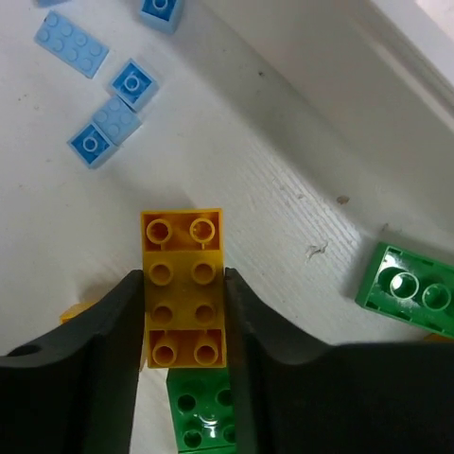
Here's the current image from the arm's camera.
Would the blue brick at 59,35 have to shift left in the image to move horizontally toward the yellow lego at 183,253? no
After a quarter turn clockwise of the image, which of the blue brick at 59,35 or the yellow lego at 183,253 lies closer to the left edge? the yellow lego
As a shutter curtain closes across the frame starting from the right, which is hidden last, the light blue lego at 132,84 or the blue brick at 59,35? the blue brick
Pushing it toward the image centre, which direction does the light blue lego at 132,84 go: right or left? right
